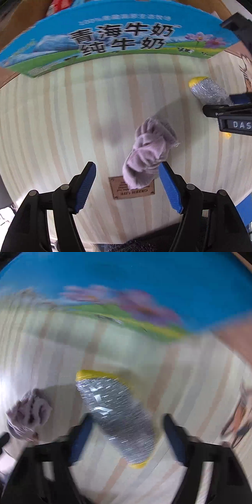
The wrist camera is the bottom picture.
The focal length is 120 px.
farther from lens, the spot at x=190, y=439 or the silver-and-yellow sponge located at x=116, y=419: silver-and-yellow sponge located at x=116, y=419
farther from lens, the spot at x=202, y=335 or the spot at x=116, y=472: spot at x=116, y=472
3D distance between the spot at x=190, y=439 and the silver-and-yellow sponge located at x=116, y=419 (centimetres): 6.2
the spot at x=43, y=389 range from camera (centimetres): 11.0
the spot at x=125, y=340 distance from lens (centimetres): 10.1
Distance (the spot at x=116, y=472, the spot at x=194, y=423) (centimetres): 12.0
